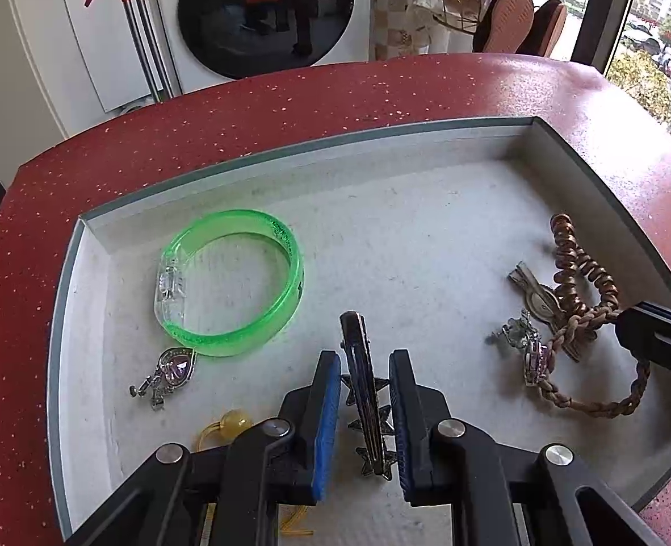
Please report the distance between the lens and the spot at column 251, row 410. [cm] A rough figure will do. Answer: About 13 centimeters
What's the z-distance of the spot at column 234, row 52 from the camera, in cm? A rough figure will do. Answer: About 85 centimeters
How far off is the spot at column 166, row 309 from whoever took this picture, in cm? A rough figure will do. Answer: About 14 centimeters
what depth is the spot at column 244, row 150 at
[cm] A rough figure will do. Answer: About 23 centimeters
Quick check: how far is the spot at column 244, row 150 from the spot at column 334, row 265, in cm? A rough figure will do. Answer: About 12 centimeters
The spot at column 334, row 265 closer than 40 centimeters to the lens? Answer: Yes
